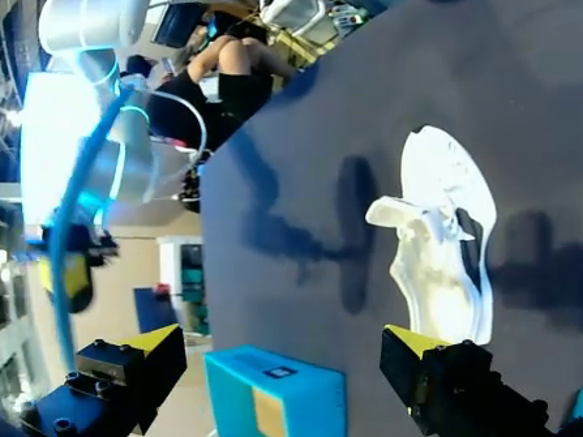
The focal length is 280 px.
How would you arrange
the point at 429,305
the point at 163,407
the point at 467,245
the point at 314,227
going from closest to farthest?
the point at 467,245
the point at 429,305
the point at 314,227
the point at 163,407

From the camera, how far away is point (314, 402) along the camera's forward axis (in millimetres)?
393

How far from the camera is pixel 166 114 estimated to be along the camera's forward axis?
116.0 cm

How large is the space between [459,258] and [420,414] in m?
0.21

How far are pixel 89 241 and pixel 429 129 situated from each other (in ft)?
1.37

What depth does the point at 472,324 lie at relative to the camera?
0.735 ft

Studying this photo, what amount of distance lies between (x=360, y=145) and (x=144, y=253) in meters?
2.10

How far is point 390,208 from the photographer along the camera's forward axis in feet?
0.71

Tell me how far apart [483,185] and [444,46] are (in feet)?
0.74

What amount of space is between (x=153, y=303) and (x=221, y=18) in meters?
2.35

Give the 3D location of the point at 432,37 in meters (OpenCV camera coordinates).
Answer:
(0.224, -0.287, 0.325)

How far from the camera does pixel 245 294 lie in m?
0.74

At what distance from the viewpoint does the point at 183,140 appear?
131.5cm

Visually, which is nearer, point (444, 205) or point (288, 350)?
point (444, 205)

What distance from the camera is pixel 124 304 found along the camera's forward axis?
1901mm

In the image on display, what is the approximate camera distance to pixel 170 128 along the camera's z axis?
3.996ft

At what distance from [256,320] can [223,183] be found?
1.472 ft

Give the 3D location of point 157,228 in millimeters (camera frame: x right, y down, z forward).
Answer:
(-1123, 83, 2119)

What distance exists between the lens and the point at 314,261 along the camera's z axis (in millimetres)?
528

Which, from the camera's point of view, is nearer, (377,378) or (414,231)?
(414,231)

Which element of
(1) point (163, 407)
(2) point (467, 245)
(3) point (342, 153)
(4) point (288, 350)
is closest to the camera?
(2) point (467, 245)

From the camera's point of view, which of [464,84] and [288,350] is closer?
[464,84]

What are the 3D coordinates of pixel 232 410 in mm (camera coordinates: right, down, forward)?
(-165, 548, 638)
